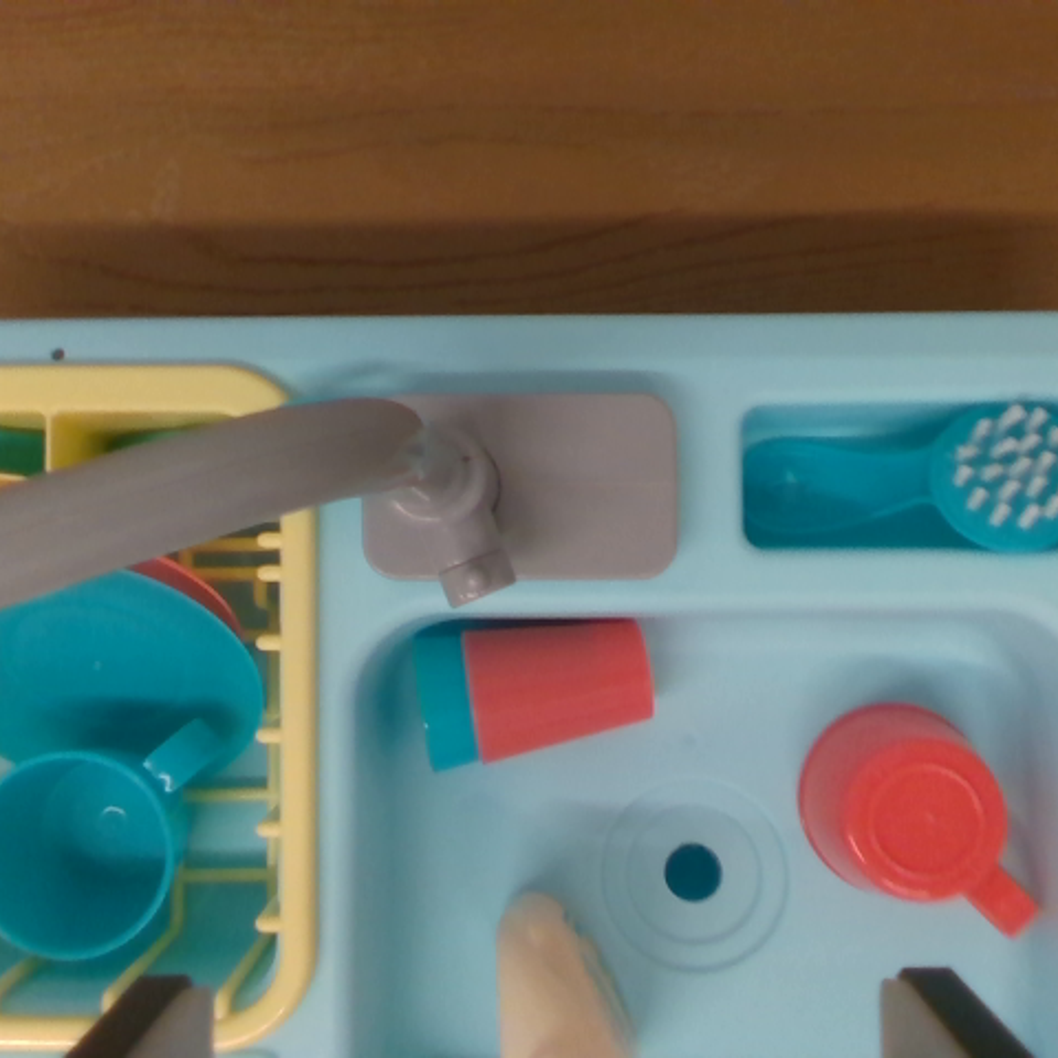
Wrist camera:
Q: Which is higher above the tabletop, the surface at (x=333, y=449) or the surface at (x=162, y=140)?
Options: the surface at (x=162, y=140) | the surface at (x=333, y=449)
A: the surface at (x=333, y=449)
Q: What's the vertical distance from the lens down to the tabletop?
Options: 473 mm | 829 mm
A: 473 mm
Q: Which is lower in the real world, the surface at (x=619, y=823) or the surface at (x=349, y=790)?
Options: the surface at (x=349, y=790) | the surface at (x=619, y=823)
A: the surface at (x=619, y=823)
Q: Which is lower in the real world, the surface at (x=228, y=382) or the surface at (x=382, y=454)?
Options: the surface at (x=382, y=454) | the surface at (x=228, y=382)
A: the surface at (x=228, y=382)
